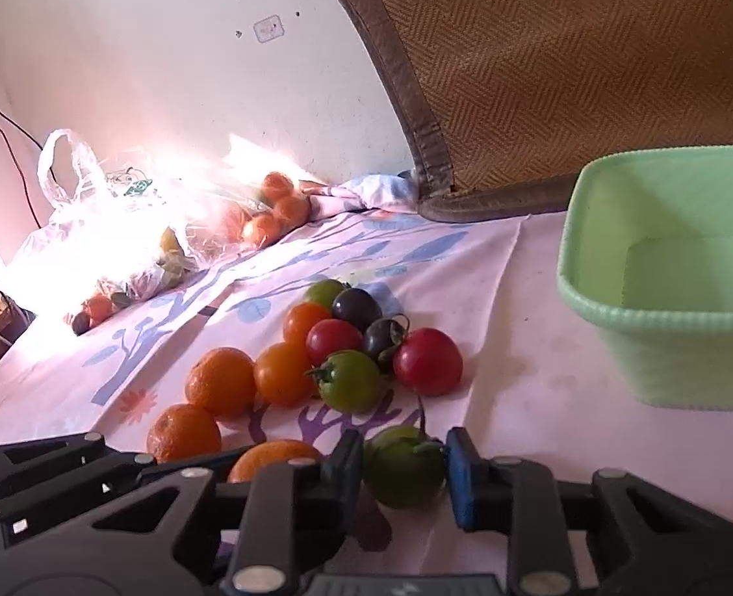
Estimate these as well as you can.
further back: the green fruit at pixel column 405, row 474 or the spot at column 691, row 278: the spot at column 691, row 278
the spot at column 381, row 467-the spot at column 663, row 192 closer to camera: the spot at column 381, row 467
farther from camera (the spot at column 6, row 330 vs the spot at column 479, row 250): the spot at column 6, row 330
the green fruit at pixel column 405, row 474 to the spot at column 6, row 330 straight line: 83 cm
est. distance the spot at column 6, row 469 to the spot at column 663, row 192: 33 cm
